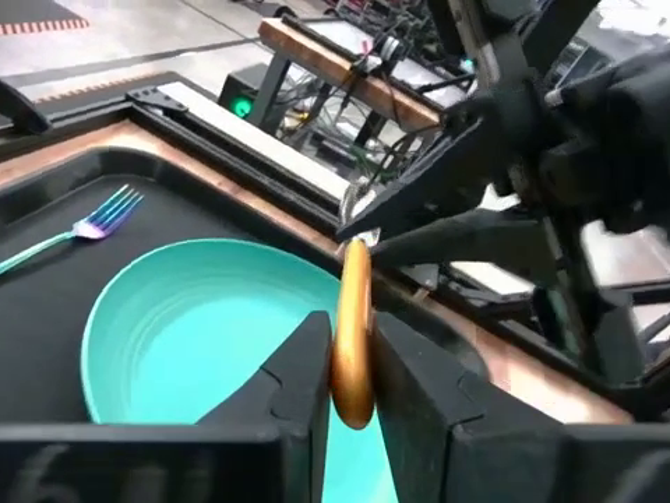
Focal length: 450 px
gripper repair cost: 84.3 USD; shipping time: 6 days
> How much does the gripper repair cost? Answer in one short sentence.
The gripper repair costs 84.3 USD.
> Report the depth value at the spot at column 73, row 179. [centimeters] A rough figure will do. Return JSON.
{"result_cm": 40}
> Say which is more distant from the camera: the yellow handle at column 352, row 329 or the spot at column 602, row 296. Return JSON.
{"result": "spot at column 602, row 296"}
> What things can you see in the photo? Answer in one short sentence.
There is a fork, a teal plate, a black tray, an orange object held in a gripper, and robot arms.
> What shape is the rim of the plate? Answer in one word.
Round
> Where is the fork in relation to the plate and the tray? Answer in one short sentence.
The fork is on the black tray, next to the teal plate.
